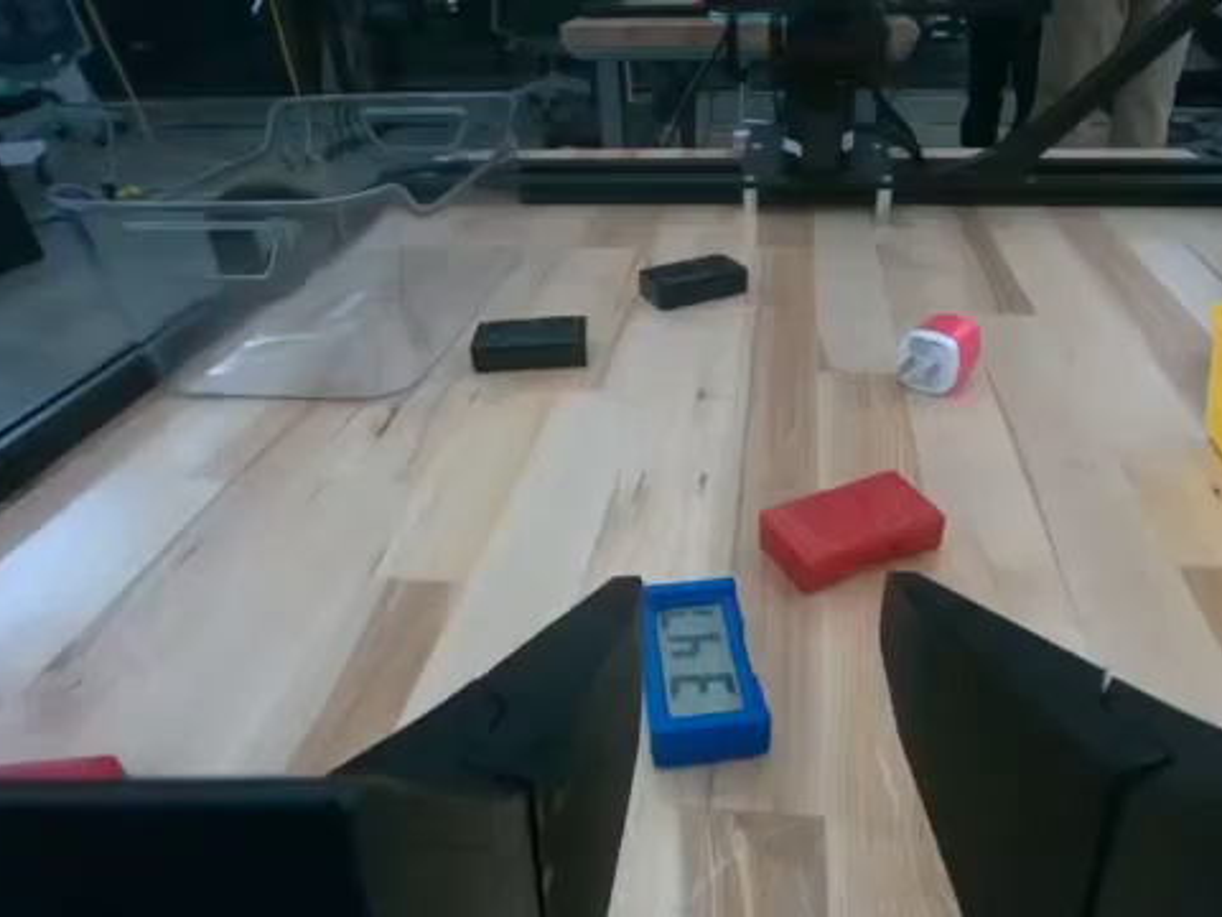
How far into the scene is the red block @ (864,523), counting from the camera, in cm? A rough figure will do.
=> About 31cm
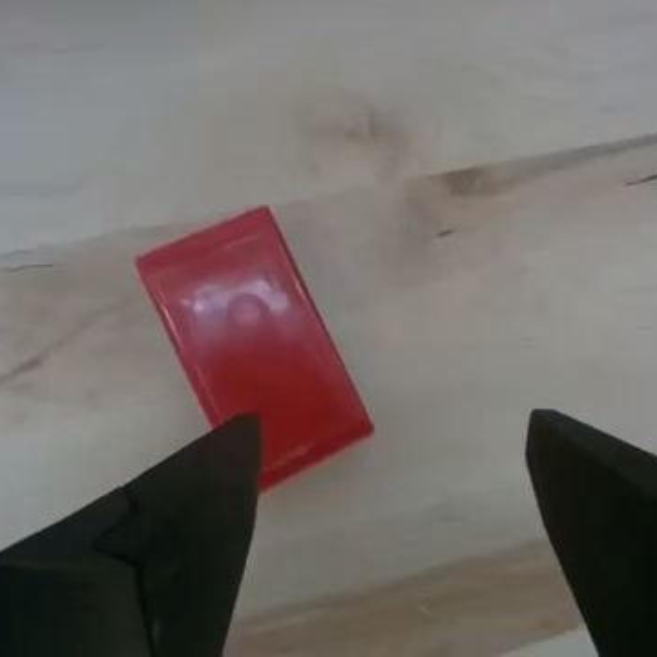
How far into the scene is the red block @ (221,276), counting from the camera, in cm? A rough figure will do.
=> About 14cm
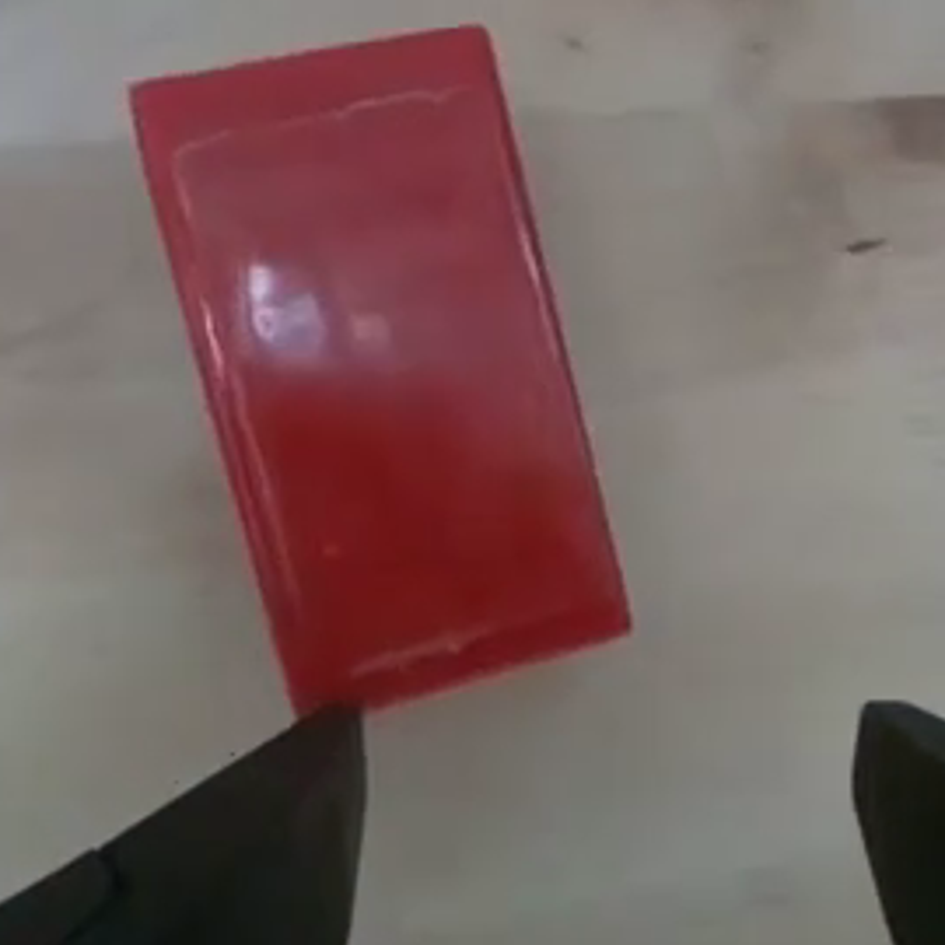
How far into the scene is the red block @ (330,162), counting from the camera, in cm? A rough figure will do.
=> About 11cm
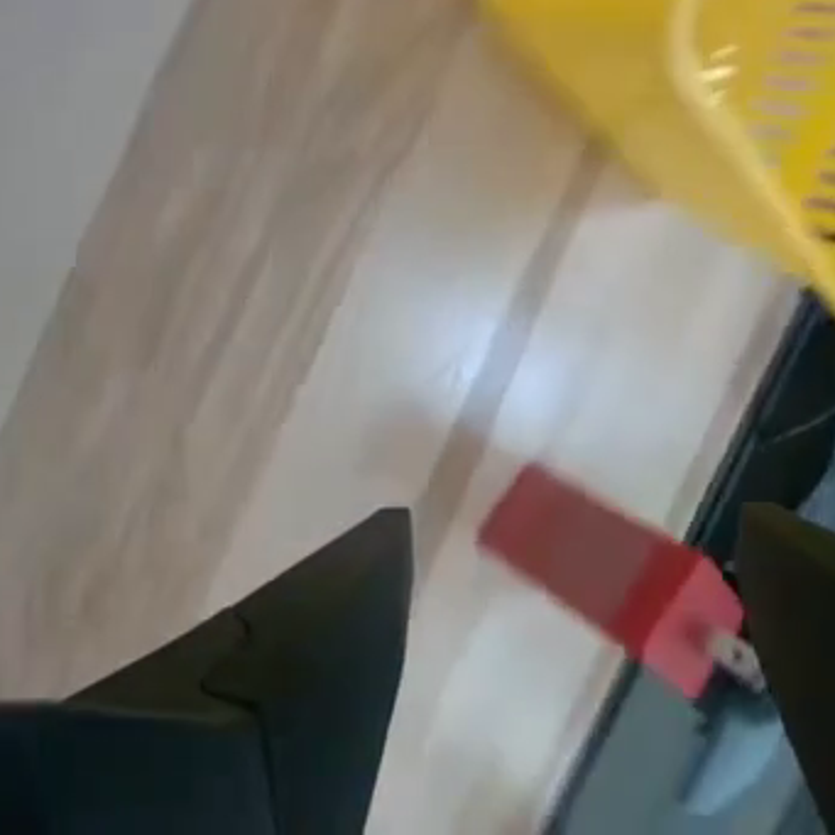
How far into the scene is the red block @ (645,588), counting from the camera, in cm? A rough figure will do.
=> About 18cm
